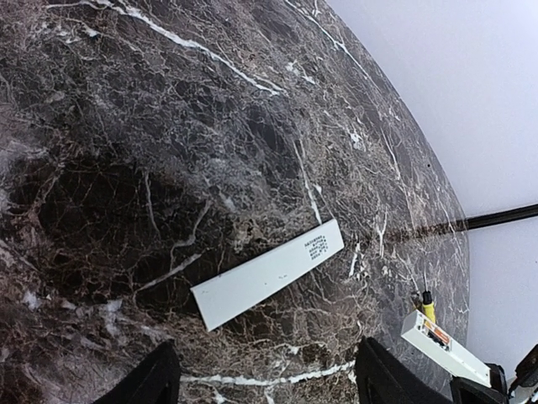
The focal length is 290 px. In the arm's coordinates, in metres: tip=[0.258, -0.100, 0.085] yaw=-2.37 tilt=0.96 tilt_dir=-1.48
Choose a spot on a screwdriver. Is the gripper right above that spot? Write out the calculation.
Screwdriver: at (429, 302)
Spot straight below the gripper: (177, 328)
Error right in the image: about 0.381 m
Error up in the image: about -0.022 m, after correcting for the viewing angle (in raw pixels, the point is above the landing spot)
Image right, in the arm's axes = (cos(yaw), sin(yaw)) = (cos(-2.37), sin(-2.37)) = (-0.717, -0.697)
Image up, in the arm's axes = (-sin(yaw), cos(yaw)) = (0.697, -0.717)
Move = error right * image right + error up * image up = 0.381 * (-0.717, -0.697) + (-0.022) * (0.697, -0.717) = (-0.289, -0.250) m
New position = tip + move = (0.258, -0.100) + (-0.289, -0.250) = (-0.031, -0.350) m
Length of the move = sqrt((-0.289)^2 + (-0.250)^2) = 0.382 m
Lined up (within 0.02 m)? 0.382 >= 0.02, so no
